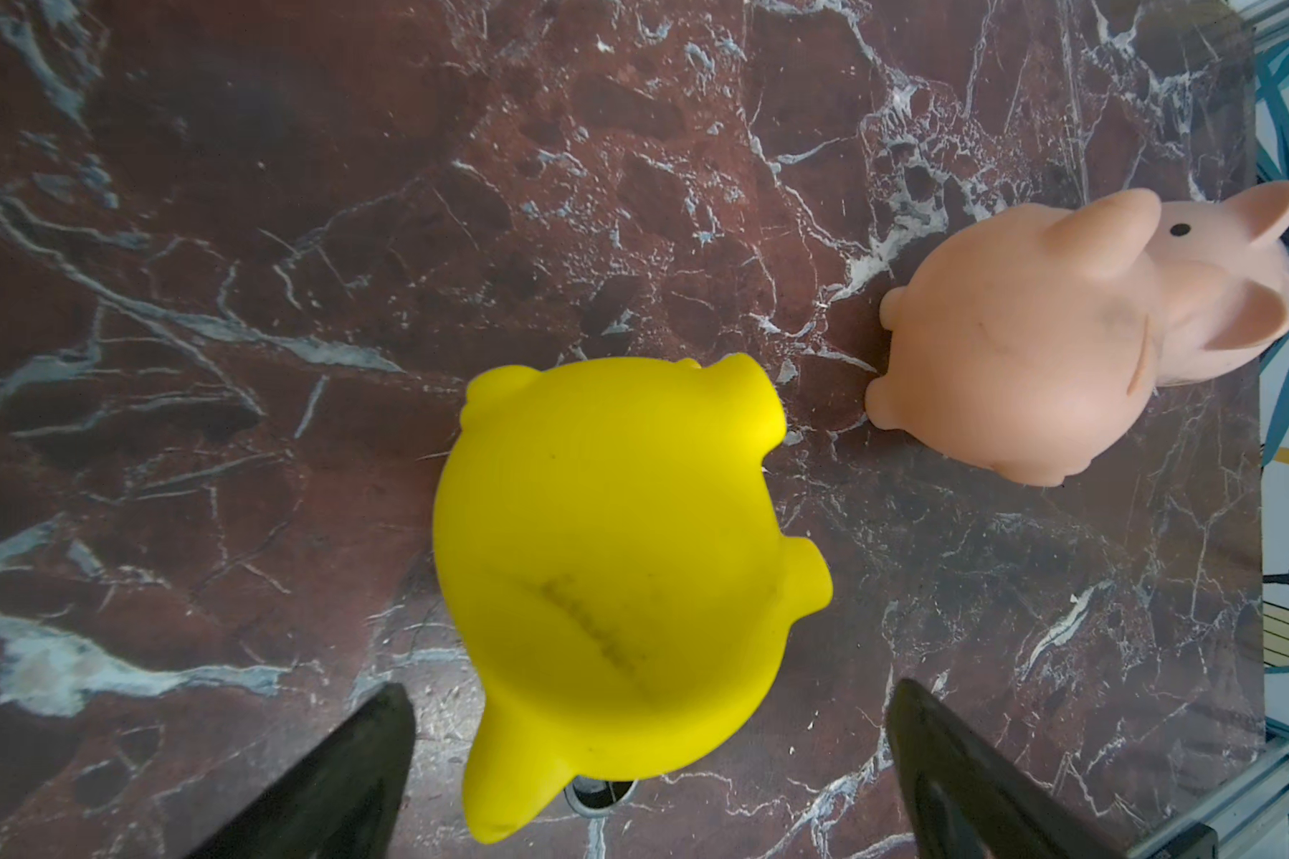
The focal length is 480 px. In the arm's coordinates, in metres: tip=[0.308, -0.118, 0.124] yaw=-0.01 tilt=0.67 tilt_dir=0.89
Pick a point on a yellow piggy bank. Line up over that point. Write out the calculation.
Yellow piggy bank: at (611, 551)
Going straight down, the gripper lands at: (618, 669)
Error right in the image ≈ -0.001 m
Error up in the image ≈ 0.024 m
Image right, in the arm's axes = (cos(yaw), sin(yaw)) = (cos(-0.01), sin(-0.01)) = (1.000, -0.010)
Image up, in the arm's axes = (-sin(yaw), cos(yaw)) = (0.010, 1.000)
Move = error right × image right + error up × image up = -0.001 × (1.000, -0.010) + 0.024 × (0.010, 1.000) = (-0.001, 0.024) m
Target = tip + move = (0.308, -0.118) + (-0.001, 0.024) = (0.307, -0.094) m
Distance to move = √((-0.001)² + 0.024²) = 0.024 m
Lined up before the move (within 0.02 m)? 0.024 ≥ 0.02, so no
